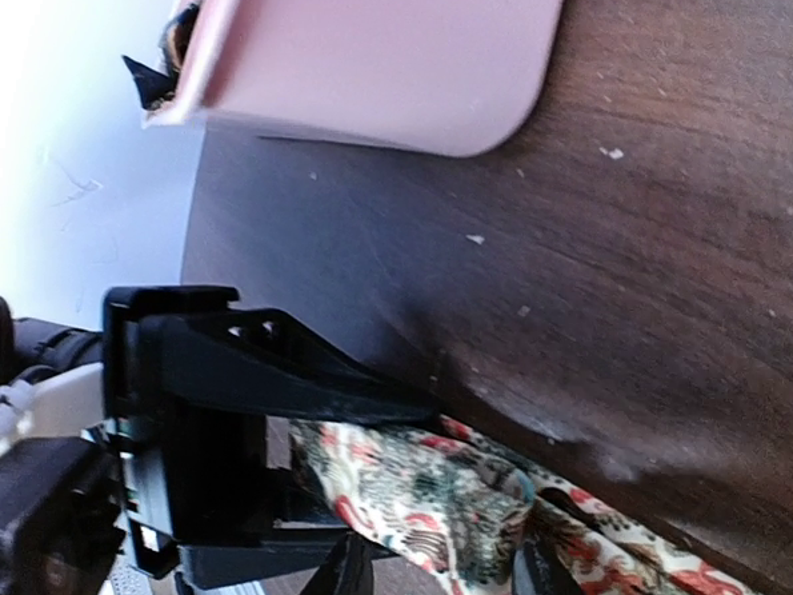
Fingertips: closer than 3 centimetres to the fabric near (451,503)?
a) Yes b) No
a)
